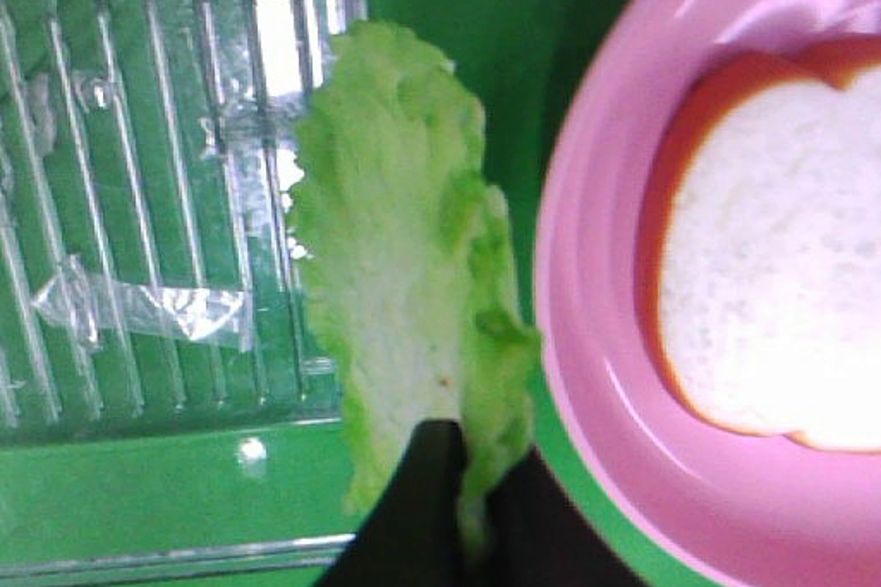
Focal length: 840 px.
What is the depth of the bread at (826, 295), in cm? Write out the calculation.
Physical size ≈ 10.0 cm
Edge pixels: (826, 42), (826, 448)
Apparent size = 448 − 42 = 406 px
Distance from the camera = focal length × physical size ÷ apparent size = 840 × 10.0 ÷ 406 = 20.7 cm
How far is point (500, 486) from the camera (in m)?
0.096
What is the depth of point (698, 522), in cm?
22.3
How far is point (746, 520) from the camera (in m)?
0.230
